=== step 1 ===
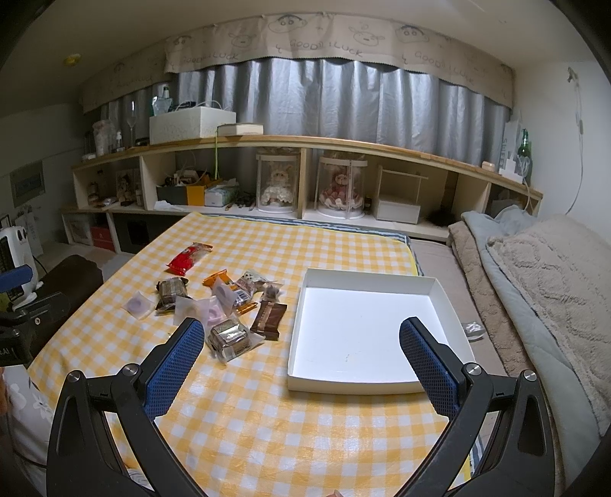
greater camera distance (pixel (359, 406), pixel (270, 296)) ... Pixel (270, 296).
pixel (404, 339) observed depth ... 9.8 centimeters.
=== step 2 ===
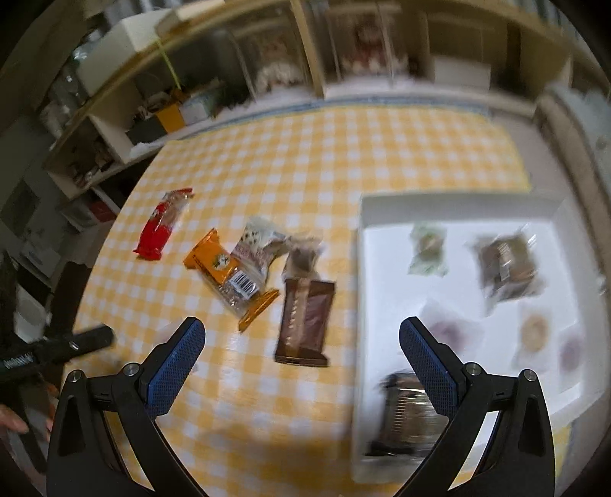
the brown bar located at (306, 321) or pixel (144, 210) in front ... The brown bar located at (306, 321).
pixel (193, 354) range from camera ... 8.9 centimeters.
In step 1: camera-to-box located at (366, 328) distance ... 40.9 centimeters.
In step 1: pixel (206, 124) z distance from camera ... 70.0 centimeters.
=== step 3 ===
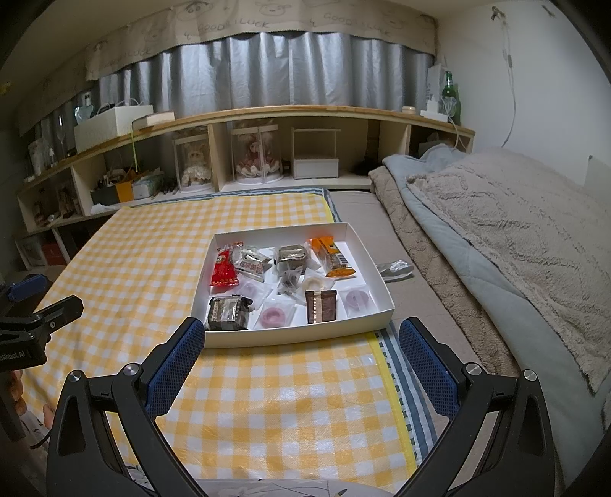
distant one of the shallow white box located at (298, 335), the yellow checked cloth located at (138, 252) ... The yellow checked cloth.
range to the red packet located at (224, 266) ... 43.3 centimeters.
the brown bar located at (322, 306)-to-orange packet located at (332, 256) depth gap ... 8.1 centimeters.
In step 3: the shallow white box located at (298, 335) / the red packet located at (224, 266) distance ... 20.4 centimeters.
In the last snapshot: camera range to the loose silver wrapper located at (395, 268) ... 47.2 centimeters.
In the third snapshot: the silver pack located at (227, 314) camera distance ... 33.6 centimeters.
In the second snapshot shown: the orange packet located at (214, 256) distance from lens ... 25.5 centimeters.
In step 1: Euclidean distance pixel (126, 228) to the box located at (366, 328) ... 113.1 centimeters.
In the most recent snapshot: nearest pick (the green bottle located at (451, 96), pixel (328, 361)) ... Pixel (328, 361).
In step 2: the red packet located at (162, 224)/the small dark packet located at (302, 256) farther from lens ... The red packet.
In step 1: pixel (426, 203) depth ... 89.8 centimeters.
